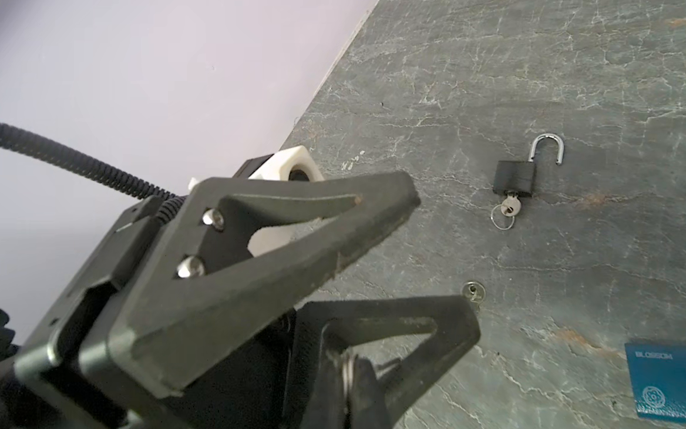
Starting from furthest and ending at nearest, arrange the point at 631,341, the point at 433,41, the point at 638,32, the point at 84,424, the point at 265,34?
the point at 265,34
the point at 433,41
the point at 638,32
the point at 631,341
the point at 84,424

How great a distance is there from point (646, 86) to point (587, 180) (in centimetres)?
9.0

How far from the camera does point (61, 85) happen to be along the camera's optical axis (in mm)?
457

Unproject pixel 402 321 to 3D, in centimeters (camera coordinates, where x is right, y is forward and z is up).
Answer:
(2.2, 15.0, -3.5)

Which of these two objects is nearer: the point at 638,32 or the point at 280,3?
the point at 638,32

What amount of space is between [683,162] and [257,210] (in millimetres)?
316

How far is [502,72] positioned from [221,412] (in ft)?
1.331

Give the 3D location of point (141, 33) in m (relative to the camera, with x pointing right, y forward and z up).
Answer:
(-0.259, 0.484, 0.220)

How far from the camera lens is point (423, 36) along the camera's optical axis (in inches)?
20.07

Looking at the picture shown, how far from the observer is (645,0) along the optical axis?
343 millimetres

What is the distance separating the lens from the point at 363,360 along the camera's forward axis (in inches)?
3.76

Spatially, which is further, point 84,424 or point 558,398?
point 558,398

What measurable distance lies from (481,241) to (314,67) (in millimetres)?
410

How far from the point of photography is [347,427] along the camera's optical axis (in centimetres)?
8.3

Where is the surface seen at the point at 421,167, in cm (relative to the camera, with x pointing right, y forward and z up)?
(8.6, 42.5, 5.0)

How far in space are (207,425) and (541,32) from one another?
0.444 metres

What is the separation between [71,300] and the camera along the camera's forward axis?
113 millimetres

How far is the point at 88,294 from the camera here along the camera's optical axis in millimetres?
111

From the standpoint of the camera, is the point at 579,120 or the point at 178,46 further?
the point at 178,46

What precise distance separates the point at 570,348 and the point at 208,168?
0.492 meters

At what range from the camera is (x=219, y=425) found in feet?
0.381

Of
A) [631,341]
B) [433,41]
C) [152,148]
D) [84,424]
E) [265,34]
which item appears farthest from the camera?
[265,34]

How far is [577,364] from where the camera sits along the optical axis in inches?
11.09
